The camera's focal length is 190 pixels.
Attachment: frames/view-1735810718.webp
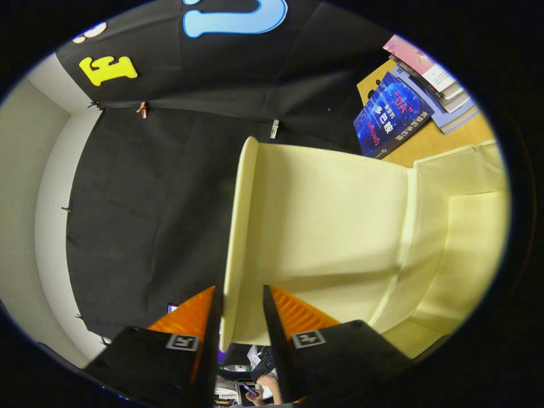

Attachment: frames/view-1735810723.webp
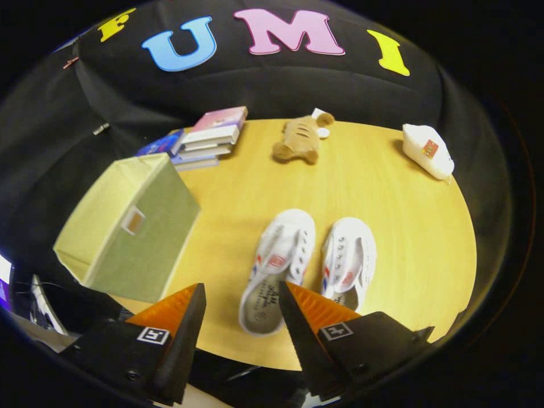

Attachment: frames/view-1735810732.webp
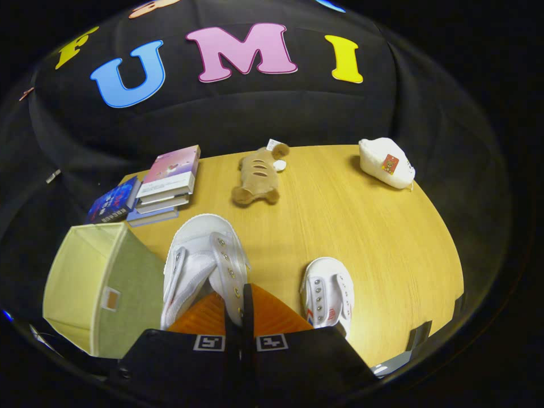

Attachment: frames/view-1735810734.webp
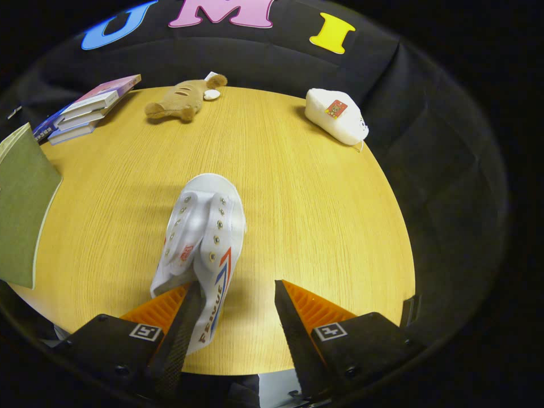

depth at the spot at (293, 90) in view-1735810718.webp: 659 millimeters
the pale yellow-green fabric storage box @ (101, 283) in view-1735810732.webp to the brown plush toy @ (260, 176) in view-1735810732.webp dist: 417 millimeters
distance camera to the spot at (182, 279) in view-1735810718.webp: 667 millimeters
